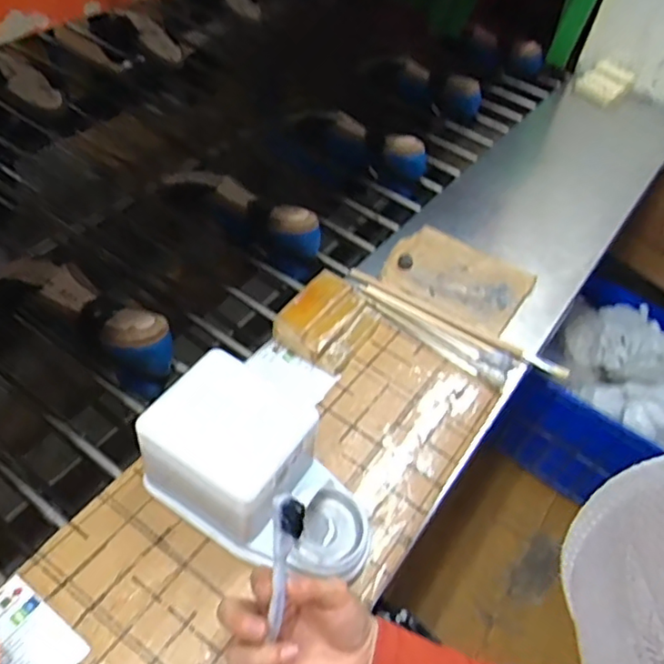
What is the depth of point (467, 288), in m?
0.73
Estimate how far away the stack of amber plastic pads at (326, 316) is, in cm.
64.2
